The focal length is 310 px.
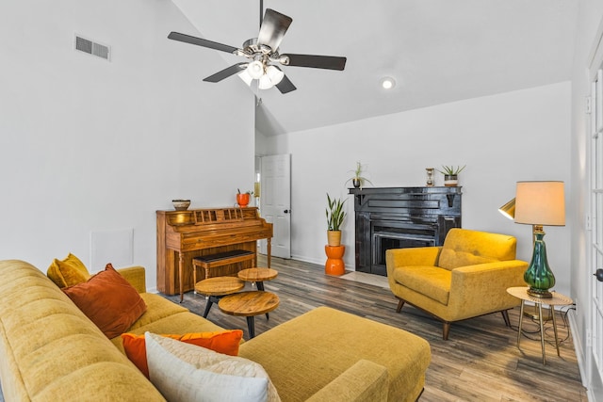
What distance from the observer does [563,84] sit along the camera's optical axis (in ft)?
10.8

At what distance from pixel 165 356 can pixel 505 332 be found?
298cm

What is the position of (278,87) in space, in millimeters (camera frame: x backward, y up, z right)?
(-2863, 1040, -211)

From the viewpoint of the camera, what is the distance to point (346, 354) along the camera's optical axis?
1480 mm

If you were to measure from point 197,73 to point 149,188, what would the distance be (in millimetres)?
1662

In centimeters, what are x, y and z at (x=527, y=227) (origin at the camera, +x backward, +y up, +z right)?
(-346, -29, 249)

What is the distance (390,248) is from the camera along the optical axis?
4.65m

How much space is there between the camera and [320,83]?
4348 millimetres

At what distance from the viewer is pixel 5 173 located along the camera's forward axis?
2846 mm

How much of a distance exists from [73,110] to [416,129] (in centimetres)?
409

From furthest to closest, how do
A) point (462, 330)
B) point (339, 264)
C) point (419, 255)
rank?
point (339, 264), point (419, 255), point (462, 330)

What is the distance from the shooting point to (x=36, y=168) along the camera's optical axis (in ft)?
9.89

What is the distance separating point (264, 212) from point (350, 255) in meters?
2.10

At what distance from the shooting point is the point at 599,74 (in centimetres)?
164

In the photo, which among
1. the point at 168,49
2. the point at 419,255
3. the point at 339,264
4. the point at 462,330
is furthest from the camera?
the point at 339,264

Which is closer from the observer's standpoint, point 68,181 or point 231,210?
point 68,181

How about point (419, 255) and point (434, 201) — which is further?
point (434, 201)

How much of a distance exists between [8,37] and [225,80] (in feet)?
7.59

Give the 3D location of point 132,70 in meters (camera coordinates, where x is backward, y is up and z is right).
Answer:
(-3.67, 1.53, -1.98)

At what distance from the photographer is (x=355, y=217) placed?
4.90 meters

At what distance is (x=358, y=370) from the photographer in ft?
3.67

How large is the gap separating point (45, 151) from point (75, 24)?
1.36m

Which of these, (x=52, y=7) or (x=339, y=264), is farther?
(x=339, y=264)
